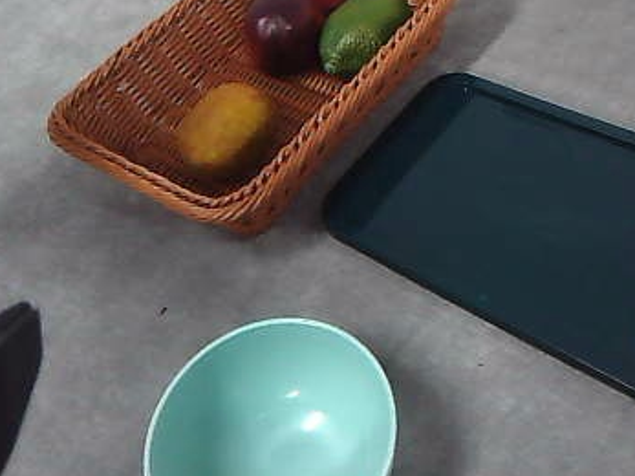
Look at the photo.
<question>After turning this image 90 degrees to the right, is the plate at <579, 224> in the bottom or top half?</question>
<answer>Bottom</answer>
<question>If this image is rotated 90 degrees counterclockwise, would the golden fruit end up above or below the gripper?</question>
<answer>Below</answer>
